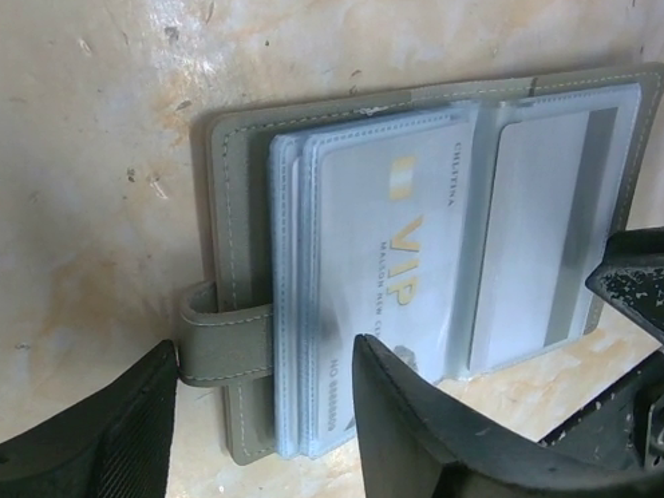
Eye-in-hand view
(1) How much more distant from the viewpoint is point (126,257) than point (489,433)?
[A] 13 cm
[B] 4 cm
[C] 7 cm
[D] 3 cm
Solution: B
(2) From the camera's point of view, is point (285,359) or point (2,117) farther away?
[A] point (285,359)
[B] point (2,117)
Solution: A
(3) How far does point (417,95) lie from the point of view of this shot?
[A] 16 cm
[B] 27 cm
Solution: A
(4) Less than 5 cm from the camera: is that where point (192,76) is?
[A] No
[B] Yes
Solution: A
(5) From where this photo was taken, how far away is point (524,479)?
[A] 6 cm
[B] 2 cm
[C] 3 cm
[D] 1 cm
Solution: A
(6) Measure how far point (2,117) and point (417,95) are from each other.
[A] 18 cm
[B] 10 cm
[C] 6 cm
Solution: B
